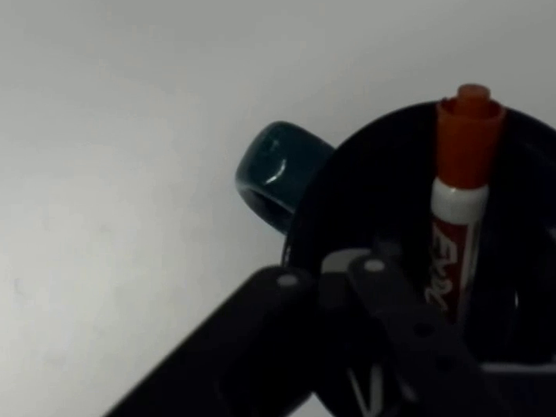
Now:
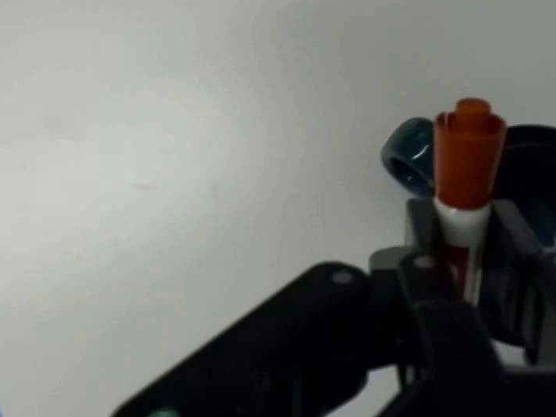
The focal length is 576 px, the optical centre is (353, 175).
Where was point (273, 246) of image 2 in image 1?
[110, 353]
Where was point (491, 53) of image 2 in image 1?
[388, 46]
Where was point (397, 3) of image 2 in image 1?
[258, 1]
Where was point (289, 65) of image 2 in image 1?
[117, 96]
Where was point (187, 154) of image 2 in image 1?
out of view
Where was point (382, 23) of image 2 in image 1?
[239, 28]
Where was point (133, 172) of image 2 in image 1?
out of view
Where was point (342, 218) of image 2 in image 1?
[209, 296]
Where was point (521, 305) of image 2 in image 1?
on the gripper
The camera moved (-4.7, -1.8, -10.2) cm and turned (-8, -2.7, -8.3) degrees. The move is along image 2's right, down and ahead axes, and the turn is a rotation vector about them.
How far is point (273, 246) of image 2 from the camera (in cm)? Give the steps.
Match in image 1: (110, 353)
Lens distortion: small
Without the rotation = (110, 353) rotated by (8, 2.7, 8.3) degrees = (131, 233)
Disparity in x = 131 - 273 = -142 px
Pixels from centre = 131 - 353 = -222 px
Depth = (focal length * move right - pixels from centre * move ahead) / disparity = (576 * (-4.7) - (-222) * (-10.2)) / (-142) = (-2707.2 - 2264.4) / (-142) = -4971.6 / (-142) = 35.0 cm
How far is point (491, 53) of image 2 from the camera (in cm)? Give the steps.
Match in image 1: (388, 46)
Lens distortion: small
Without the rotation = (388, 46) rotated by (8, 2.7, 8.3) degrees = (442, -33)
Disparity in y = -33 - 53 = -86 px
Pixels from centre = -33 - 175 = -208 px
Depth = (focal length * move down - pixels from centre * move ahead) / disparity = (576 * (-1.8) - (-208) * (-10.2)) / (-86) = (-1036.8 - 2121.6) / (-86) = -3158.4 / (-86) = 36.7 cm
